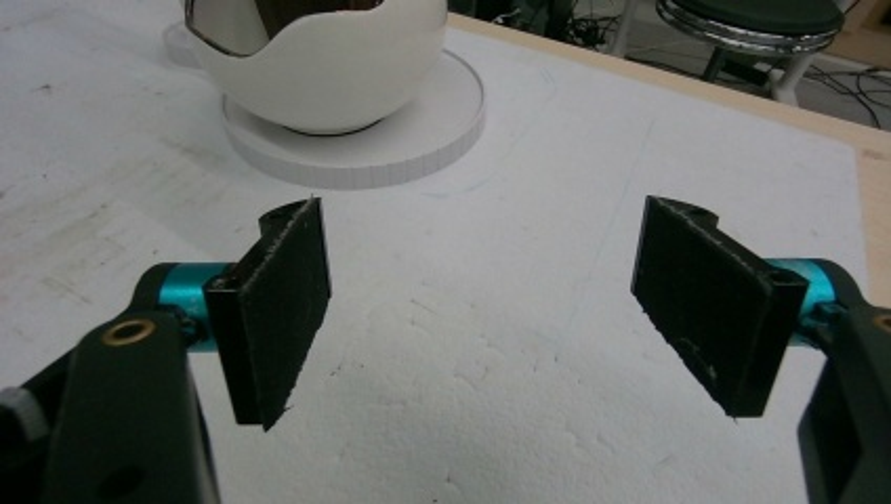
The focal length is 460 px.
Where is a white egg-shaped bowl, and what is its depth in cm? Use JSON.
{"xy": [333, 76], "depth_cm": 20.5}
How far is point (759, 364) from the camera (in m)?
0.076
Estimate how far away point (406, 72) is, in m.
0.225
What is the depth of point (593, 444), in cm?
16.2
